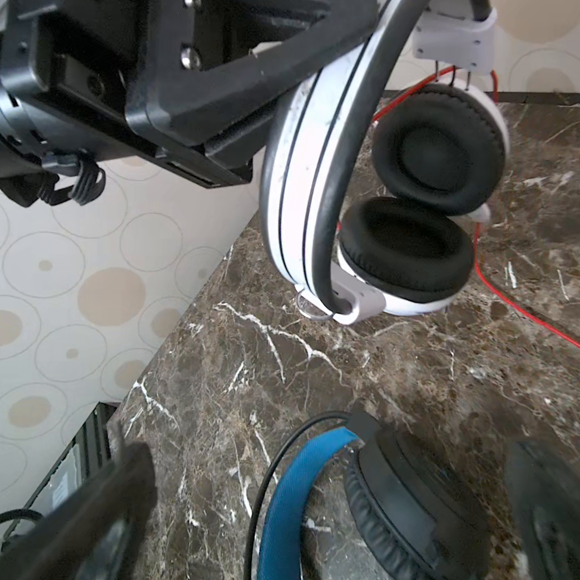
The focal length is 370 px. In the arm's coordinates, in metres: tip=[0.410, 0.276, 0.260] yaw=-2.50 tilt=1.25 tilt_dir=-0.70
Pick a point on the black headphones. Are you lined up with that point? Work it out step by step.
Black headphones: pixel (417, 512)
Where the gripper would land if lowered vertically: (542, 538)
Offset right in the image ≈ -0.045 m
Offset up in the image ≈ 0.008 m
Image right, in the arm's axes = (cos(yaw), sin(yaw)) = (cos(-2.50), sin(-2.50)) = (-0.801, -0.598)
Image up, in the arm's axes = (-sin(yaw), cos(yaw)) = (0.598, -0.801)
Move = offset right × image right + offset up × image up = -0.045 × (-0.801, -0.598) + 0.008 × (0.598, -0.801) = (0.041, 0.021) m
New position = tip + move = (0.410, 0.276) + (0.041, 0.021) = (0.451, 0.297) m
Length of the move = √(0.041² + 0.021²) = 0.046 m
Lined up (within 0.02 m)? 0.046 ≥ 0.02, so no
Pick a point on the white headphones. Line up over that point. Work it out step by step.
White headphones: pixel (336, 100)
Where the gripper would land if lowered vertically: (542, 538)
Offset right in the image ≈ 0.026 m, ignoring height (the point only appears left of the landing spot because of the viewpoint)
Offset up in the image ≈ 0.090 m
Image right, in the arm's axes = (cos(yaw), sin(yaw)) = (cos(-2.50), sin(-2.50)) = (-0.801, -0.598)
Image up, in the arm's axes = (-sin(yaw), cos(yaw)) = (0.598, -0.801)
Move = offset right × image right + offset up × image up = 0.026 × (-0.801, -0.598) + 0.090 × (0.598, -0.801) = (0.033, -0.088) m
New position = tip + move = (0.410, 0.276) + (0.033, -0.088) = (0.443, 0.188) m
Length of the move = √(0.033² + (-0.088)²) = 0.094 m
Lined up before the move (within 0.02 m)? 0.094 ≥ 0.02, so no
